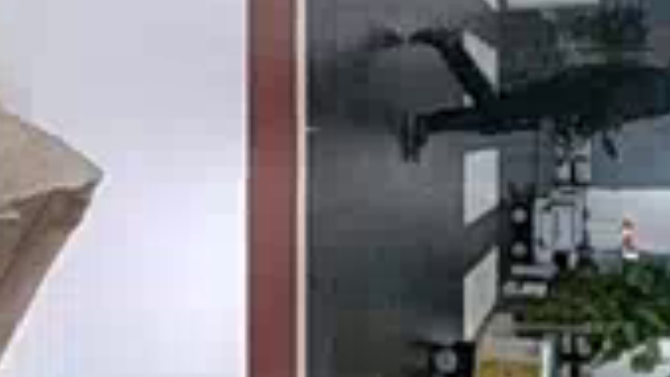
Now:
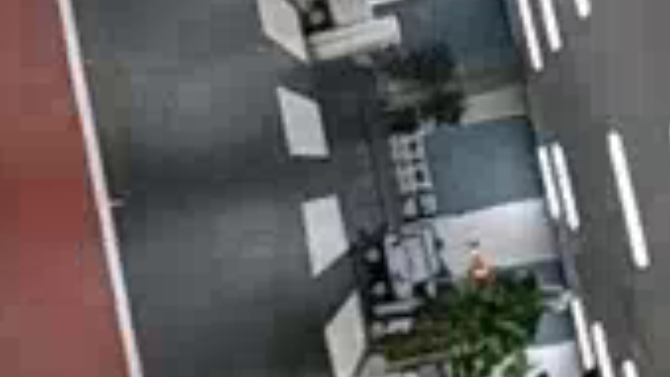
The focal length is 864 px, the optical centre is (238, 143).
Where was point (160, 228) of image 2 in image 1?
[340, 158]
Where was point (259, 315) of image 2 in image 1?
[410, 255]
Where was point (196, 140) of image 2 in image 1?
[386, 77]
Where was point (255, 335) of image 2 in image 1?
[403, 274]
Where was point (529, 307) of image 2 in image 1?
out of view
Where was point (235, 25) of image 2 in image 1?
out of view
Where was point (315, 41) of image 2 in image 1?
out of view
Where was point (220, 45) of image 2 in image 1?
out of view
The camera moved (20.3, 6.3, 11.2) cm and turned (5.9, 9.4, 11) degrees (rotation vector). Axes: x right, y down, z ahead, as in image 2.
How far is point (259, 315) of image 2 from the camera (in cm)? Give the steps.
Same point in image 1: (410, 255)
Lens distortion: small
Without the rotation = (410, 255) rotated by (-5.9, -9.4, -11) degrees = (295, 322)
Parallax in x = 295 - 259 = 36 px
Pixels from centre = 295 - 238 = 57 px
Depth = (focal length * move right - pixels from centre * move ahead) / parallax = (864 * 20.3 - 57 * 11.2) / 36 = (17539.2 - 638.4) / 36 = 16900.8 / 36 = 469.5 cm
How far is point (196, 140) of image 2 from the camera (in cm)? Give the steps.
Same point in image 1: (386, 77)
Lens distortion: small
Without the rotation = (386, 77) rotated by (-5.9, -9.4, -11) degrees = (237, 153)
Parallax in x = 237 - 196 = 41 px
Pixels from centre = 237 - 238 = -1 px
Depth = (focal length * move right - pixels from centre * move ahead) / parallax = (864 * 20.3 - (-1) * 11.2) / 41 = (17539.2 - (-11.2)) / 41 = 17550.4 / 41 = 428.1 cm
